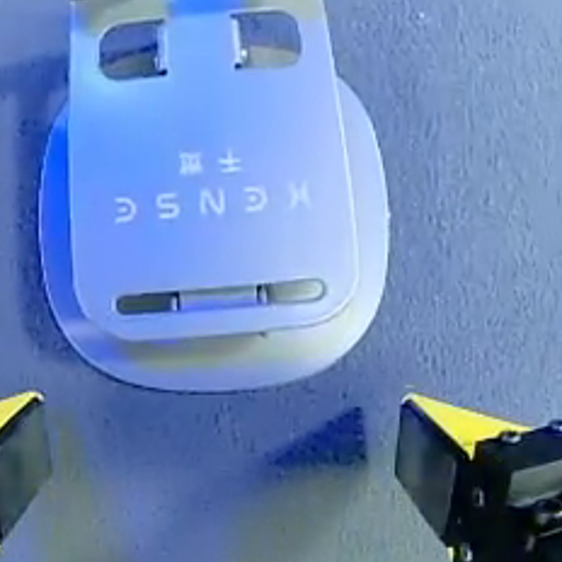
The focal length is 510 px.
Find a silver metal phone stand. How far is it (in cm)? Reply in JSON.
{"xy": [209, 187], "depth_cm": 10.2}
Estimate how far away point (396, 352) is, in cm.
11.7
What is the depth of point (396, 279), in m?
0.119
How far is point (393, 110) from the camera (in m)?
0.123
